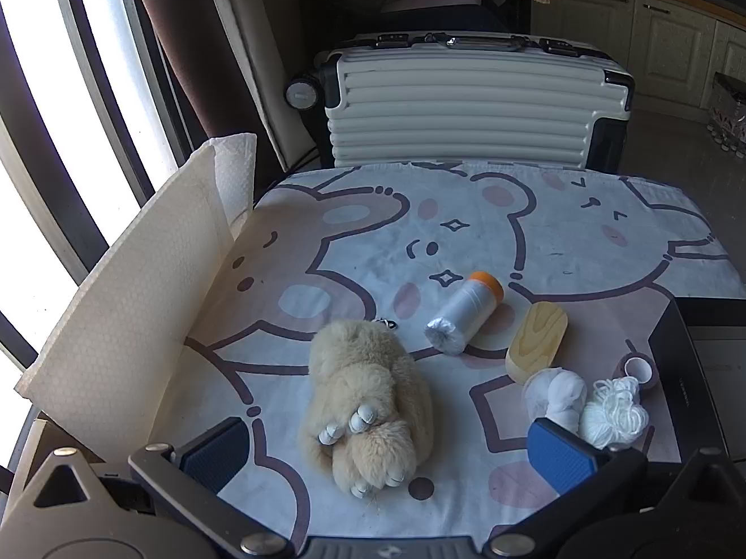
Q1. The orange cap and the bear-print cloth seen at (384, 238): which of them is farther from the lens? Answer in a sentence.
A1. Ranking the orange cap and the bear-print cloth seen at (384, 238) by depth, the farther comes out as the bear-print cloth.

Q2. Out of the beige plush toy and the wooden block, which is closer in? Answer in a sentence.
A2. Depth-wise, of the beige plush toy and the wooden block, the nearer is the beige plush toy.

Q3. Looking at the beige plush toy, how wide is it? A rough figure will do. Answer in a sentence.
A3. Measured across, the beige plush toy comes to 101 millimetres.

